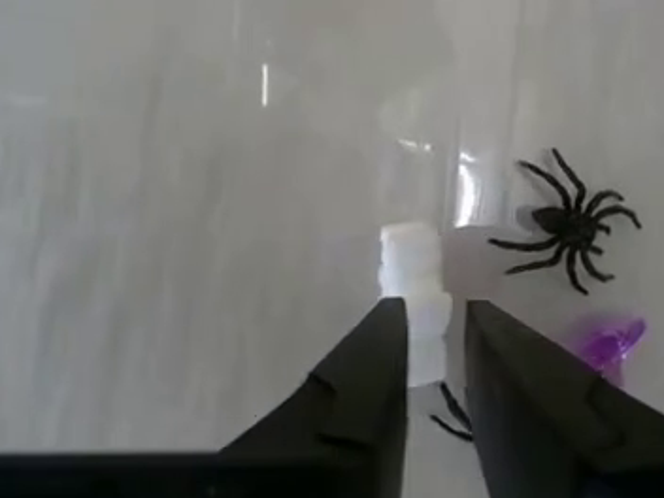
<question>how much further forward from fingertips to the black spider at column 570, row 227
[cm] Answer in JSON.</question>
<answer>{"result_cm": 3.3}</answer>
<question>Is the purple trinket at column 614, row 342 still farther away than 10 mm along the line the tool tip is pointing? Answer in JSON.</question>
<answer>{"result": true}</answer>
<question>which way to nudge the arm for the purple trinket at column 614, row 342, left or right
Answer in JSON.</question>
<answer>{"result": "right"}</answer>
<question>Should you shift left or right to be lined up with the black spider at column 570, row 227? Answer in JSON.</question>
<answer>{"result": "right"}</answer>
